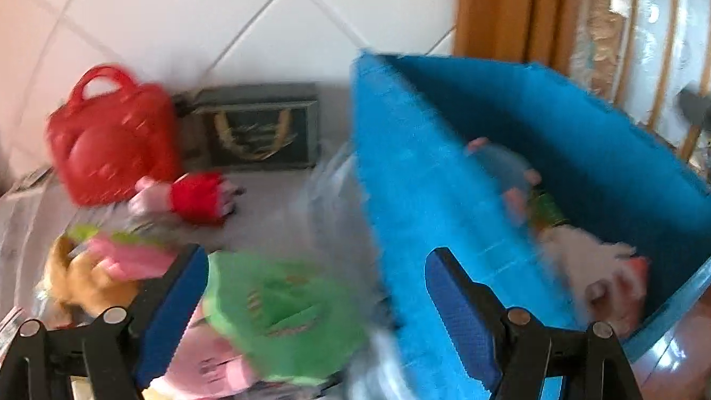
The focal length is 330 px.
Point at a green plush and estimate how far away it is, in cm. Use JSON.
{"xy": [295, 323], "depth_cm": 34.8}
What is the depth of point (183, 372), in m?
0.230
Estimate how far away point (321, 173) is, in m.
0.733
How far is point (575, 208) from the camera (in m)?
0.432
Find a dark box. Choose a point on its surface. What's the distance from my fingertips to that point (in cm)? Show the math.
Where the fingertips would meet: at (314, 245), depth ~ 13.1 cm
Dark box: at (251, 126), depth ~ 68.6 cm
Forward = object depth - fingertip depth = 68.6 - 13.1 = 55.5 cm
Right of the fingertips ~ -13.4 cm
Down from the fingertips ~ -10.5 cm
Distance = sqrt(forward**2 + right**2 + down**2) = sqrt(55.5**2 + (-13.4)**2 + (-10.5)**2) = 58.1 cm
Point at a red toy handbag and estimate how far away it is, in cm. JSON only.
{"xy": [116, 139], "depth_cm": 54.7}
